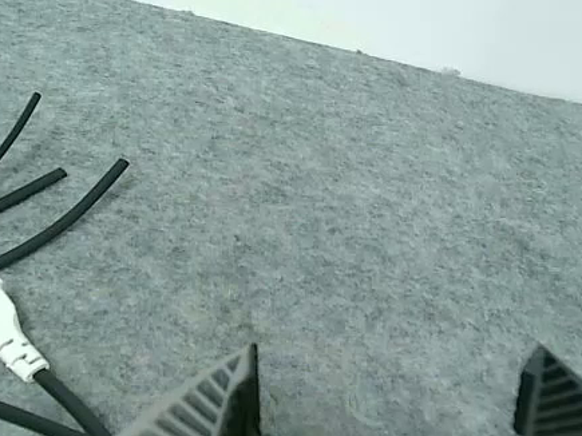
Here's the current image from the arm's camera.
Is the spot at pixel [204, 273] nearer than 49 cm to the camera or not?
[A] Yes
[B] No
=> [A] Yes
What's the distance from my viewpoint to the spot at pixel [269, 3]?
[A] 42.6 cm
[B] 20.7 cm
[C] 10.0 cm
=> [A] 42.6 cm
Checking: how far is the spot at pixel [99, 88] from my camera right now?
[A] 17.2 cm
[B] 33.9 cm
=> [B] 33.9 cm
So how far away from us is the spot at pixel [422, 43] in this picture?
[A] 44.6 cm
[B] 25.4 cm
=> [A] 44.6 cm
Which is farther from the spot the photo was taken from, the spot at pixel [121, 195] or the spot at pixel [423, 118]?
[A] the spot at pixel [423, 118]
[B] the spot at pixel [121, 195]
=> [A] the spot at pixel [423, 118]
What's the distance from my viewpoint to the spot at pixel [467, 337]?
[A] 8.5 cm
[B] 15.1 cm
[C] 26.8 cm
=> [C] 26.8 cm
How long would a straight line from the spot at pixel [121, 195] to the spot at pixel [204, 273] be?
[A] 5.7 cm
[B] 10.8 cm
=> [A] 5.7 cm
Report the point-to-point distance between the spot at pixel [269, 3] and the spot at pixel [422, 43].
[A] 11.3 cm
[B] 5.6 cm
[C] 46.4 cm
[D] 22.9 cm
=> [A] 11.3 cm
